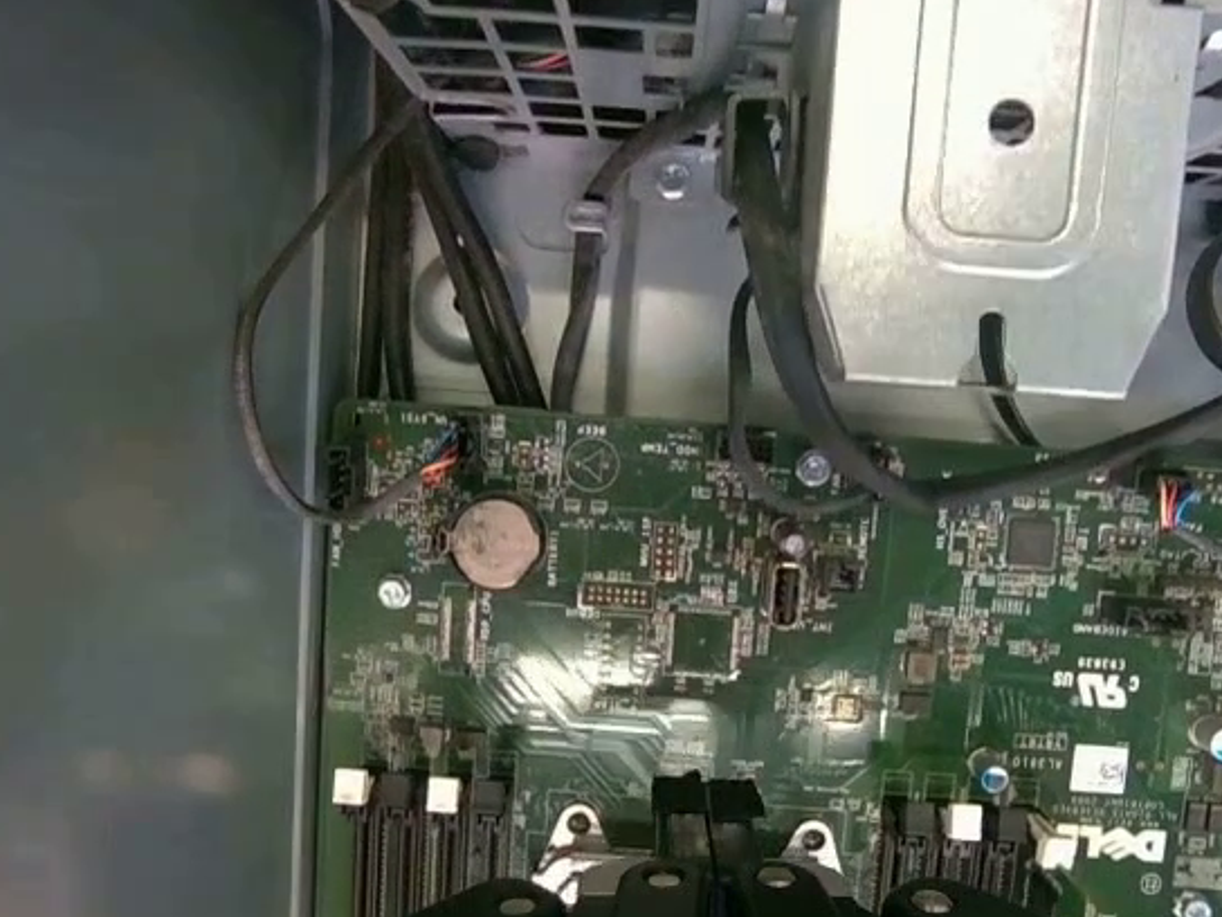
Guess how far the grey metal drive cage at (991, 171) is from the lens. Give it in m. Digits only. 0.12
Guess how far the round coin battery at (495, 536) is from the lens. Give it in m. Digits only. 0.20
For my lab report, what is the width of the round coin battery at (495, 536) in m? Digits only. 0.02
